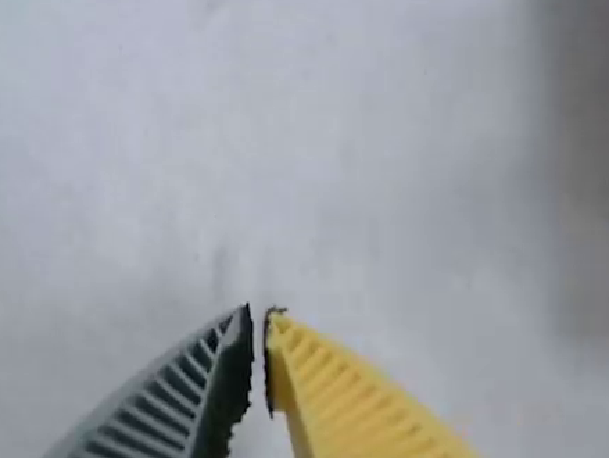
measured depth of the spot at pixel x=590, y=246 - 7 inches
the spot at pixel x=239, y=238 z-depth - 7 inches
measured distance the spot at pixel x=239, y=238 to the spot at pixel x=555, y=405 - 4 inches
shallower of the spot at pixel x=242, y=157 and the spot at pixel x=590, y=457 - The spot at pixel x=590, y=457
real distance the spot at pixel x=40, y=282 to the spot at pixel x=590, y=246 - 6 inches
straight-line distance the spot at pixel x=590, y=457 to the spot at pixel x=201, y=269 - 4 inches
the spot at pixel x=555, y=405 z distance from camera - 7 inches
